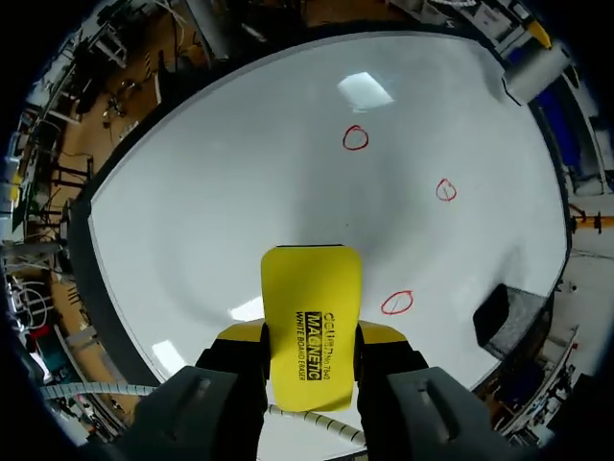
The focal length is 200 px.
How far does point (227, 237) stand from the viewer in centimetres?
17.6

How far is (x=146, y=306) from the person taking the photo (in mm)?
176

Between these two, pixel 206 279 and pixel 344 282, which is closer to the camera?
pixel 344 282

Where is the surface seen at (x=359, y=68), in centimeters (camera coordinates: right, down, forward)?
(5.5, -19.4, 17.2)

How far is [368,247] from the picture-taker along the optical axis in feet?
0.584

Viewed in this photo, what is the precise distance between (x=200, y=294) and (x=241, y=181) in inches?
4.71

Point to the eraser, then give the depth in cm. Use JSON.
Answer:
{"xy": [313, 321], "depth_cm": 8.6}

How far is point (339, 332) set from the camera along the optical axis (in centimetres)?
8.6

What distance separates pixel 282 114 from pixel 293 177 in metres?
0.068

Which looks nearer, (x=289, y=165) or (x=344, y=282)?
(x=344, y=282)

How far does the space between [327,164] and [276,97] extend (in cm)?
9.4

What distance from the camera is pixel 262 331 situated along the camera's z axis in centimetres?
8.2

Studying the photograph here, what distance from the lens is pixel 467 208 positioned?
7.00 inches

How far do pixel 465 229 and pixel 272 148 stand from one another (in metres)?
0.221

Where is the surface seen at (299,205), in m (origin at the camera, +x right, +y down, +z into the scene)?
(-0.011, -0.026, 0.176)

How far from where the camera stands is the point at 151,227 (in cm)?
17.4

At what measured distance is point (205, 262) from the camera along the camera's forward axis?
0.176 m
